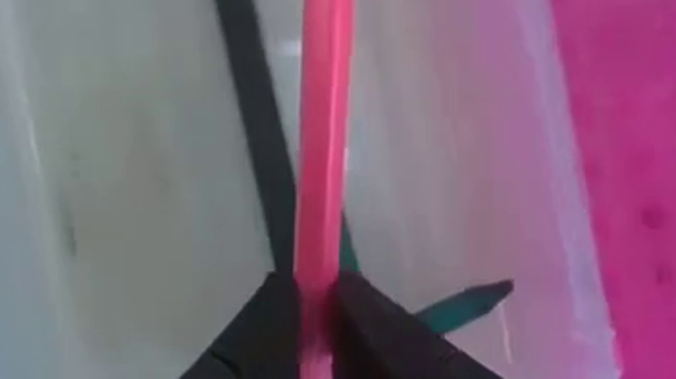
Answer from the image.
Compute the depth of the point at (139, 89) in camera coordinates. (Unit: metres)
0.157
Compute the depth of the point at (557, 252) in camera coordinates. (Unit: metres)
0.184
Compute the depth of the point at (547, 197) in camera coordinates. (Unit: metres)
0.182
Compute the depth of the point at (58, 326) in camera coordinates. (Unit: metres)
0.152
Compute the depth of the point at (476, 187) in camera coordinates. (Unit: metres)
0.176
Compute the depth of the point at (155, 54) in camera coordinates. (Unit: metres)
0.158
